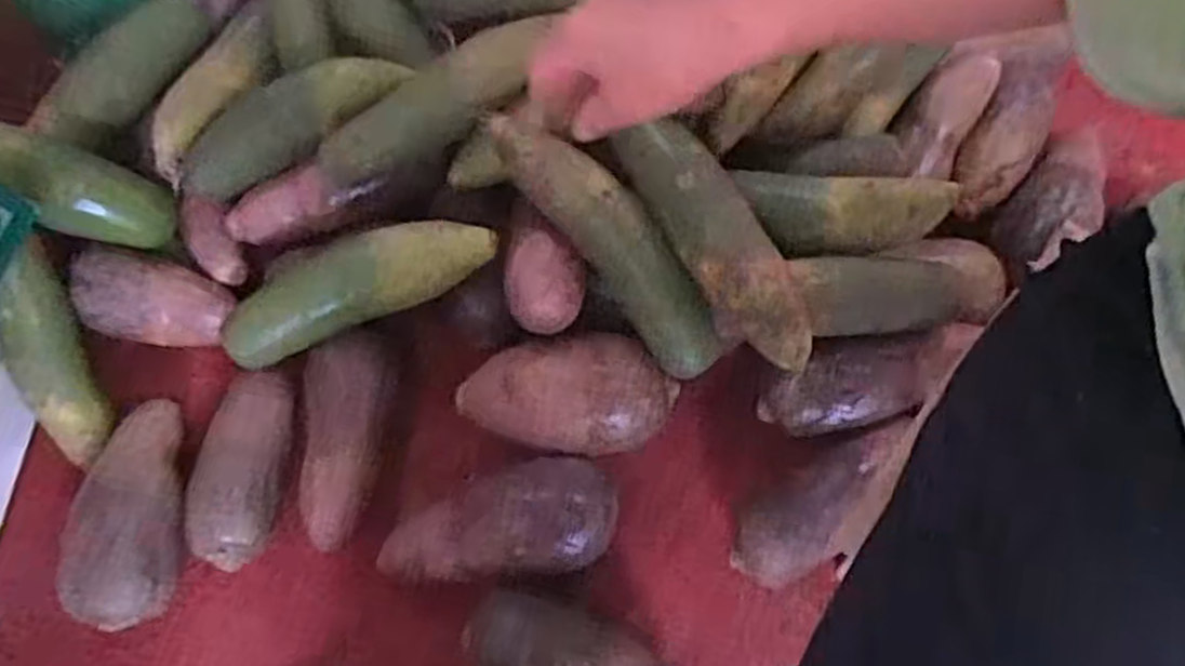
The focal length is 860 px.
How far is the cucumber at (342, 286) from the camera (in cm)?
64.5
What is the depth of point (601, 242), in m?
0.608
